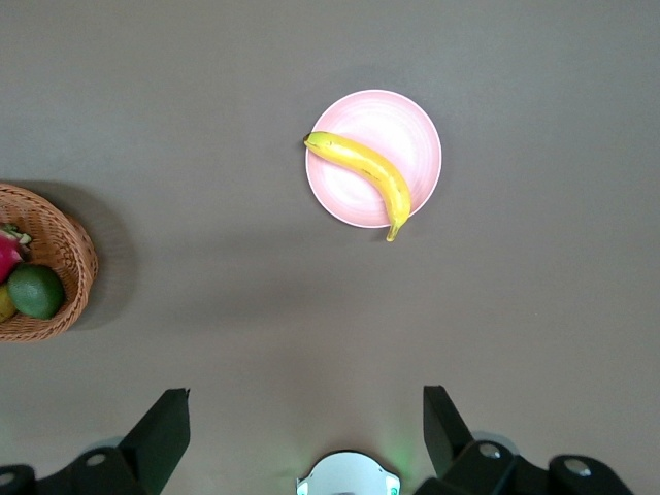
Looking at this photo, what's the depth of the spot at pixel (557, 376)?
roughly 0.670 meters
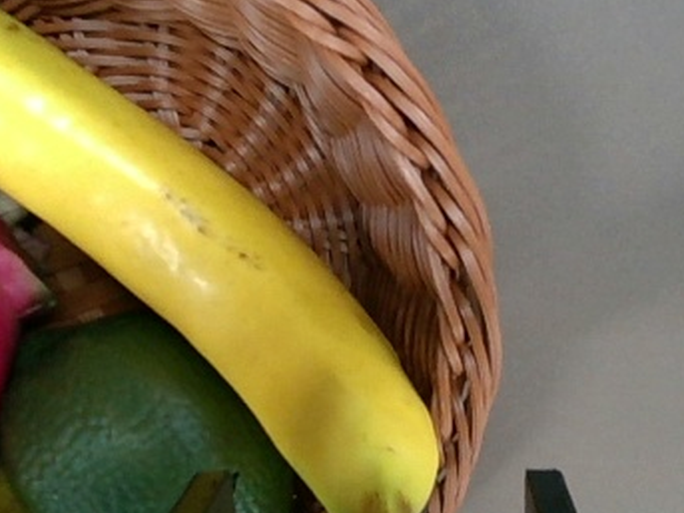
Looking at this photo, what's the depth of the spot at pixel (591, 262)?
roughly 0.243 meters
